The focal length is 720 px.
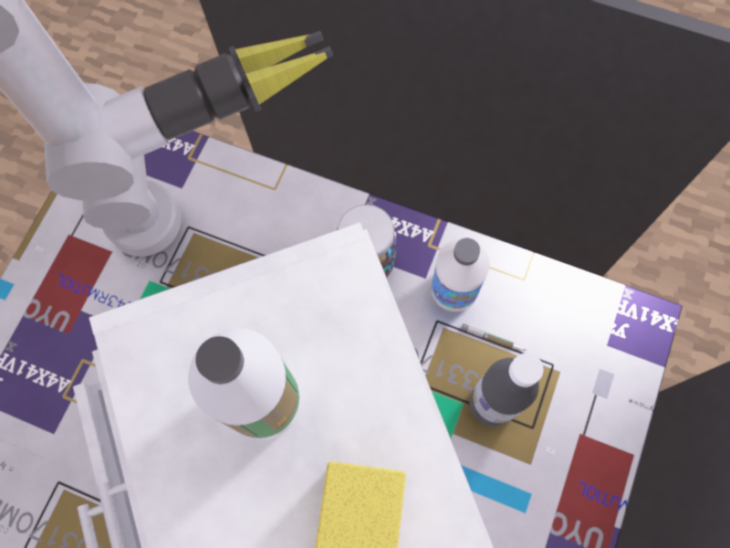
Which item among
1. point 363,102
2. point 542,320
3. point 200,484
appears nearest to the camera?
point 200,484

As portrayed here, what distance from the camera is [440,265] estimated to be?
0.87 meters

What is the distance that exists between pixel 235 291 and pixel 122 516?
0.874 feet

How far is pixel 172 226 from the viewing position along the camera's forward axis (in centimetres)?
97.6

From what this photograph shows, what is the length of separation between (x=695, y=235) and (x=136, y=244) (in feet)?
4.42

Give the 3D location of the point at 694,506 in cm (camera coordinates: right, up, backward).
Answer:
(47.0, -33.1, -103.0)

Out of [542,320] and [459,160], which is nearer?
[542,320]

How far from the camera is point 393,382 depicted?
2.154 ft

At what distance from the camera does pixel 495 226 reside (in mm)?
1652

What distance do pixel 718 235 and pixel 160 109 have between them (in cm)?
148.8

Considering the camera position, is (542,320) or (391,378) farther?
(542,320)

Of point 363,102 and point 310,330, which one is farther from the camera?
point 363,102

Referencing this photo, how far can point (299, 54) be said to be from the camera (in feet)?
4.26

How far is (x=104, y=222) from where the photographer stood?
89.1 cm

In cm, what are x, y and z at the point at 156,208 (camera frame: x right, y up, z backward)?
(-27.9, 8.7, -96.8)

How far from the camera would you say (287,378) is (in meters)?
0.56

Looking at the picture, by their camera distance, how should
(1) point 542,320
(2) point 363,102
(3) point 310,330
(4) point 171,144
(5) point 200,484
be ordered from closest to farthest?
(5) point 200,484 → (3) point 310,330 → (1) point 542,320 → (4) point 171,144 → (2) point 363,102

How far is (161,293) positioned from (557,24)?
646 millimetres

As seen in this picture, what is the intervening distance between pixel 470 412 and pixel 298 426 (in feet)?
1.11

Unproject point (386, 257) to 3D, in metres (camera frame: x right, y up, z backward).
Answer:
(0.026, 0.021, -0.892)

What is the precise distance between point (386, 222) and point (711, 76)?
481 mm

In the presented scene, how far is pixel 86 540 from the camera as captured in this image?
2.450ft

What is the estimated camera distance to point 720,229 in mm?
1744
